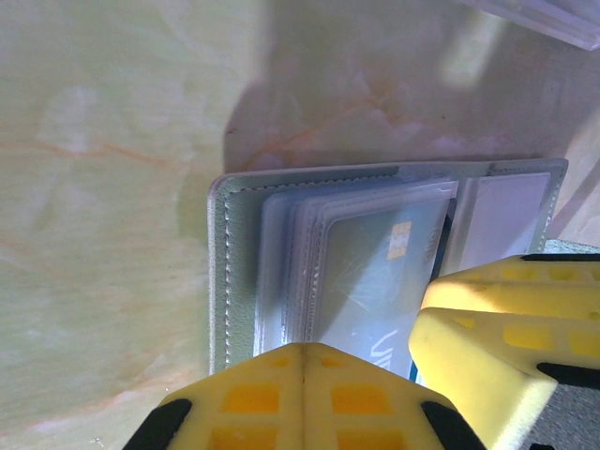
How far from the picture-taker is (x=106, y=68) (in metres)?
0.07

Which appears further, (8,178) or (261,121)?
(261,121)

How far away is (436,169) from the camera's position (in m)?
0.12

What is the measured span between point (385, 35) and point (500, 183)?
71 mm

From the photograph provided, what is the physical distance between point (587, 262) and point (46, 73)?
14.9cm

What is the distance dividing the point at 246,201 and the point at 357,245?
3.2 cm

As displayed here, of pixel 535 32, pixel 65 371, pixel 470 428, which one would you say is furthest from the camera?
pixel 535 32

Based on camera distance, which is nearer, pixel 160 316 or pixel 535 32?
pixel 160 316

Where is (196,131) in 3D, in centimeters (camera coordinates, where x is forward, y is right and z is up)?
(7.7, -2.2, 2.0)

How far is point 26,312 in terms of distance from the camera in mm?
71

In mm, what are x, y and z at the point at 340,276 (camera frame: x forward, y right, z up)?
(95, 10, -13)

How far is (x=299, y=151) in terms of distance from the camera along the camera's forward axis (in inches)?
3.63

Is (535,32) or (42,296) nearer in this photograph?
(42,296)

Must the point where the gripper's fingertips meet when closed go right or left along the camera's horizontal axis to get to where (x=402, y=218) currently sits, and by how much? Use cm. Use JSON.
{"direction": "right", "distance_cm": 2.7}

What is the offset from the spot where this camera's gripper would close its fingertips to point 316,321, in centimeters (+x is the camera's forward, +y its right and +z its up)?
(0.1, 0.3, 0.5)

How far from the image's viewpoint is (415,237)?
108 mm

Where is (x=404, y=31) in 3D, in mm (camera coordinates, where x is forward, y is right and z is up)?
(97, 28, 51)

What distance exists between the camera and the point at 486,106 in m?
0.13

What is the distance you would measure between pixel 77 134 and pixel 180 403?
51mm

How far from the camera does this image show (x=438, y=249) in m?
0.12

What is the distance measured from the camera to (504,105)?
0.13 meters

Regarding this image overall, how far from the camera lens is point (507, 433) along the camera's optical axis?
7.8 centimetres

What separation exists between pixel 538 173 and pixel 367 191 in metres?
0.10

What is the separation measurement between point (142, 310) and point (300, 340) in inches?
1.54

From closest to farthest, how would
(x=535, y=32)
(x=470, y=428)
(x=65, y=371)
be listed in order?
1. (x=470, y=428)
2. (x=65, y=371)
3. (x=535, y=32)

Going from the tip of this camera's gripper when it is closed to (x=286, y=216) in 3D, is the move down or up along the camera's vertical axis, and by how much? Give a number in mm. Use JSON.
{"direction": "up", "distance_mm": 32}

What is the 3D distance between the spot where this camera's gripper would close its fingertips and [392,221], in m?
0.04
